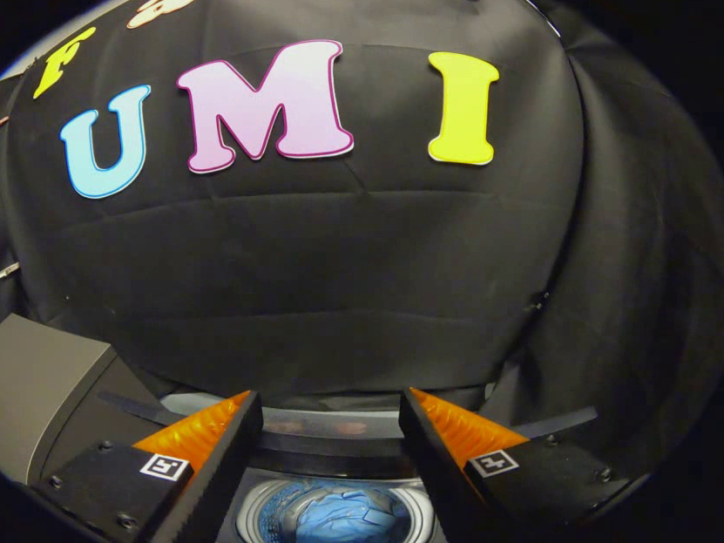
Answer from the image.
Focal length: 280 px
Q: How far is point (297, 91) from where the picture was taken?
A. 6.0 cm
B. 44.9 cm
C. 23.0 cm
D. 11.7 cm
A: B.
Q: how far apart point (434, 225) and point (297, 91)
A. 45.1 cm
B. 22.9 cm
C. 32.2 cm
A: A.
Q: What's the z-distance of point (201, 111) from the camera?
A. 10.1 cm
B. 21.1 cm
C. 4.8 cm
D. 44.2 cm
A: D.
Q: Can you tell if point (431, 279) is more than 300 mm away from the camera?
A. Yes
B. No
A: A.
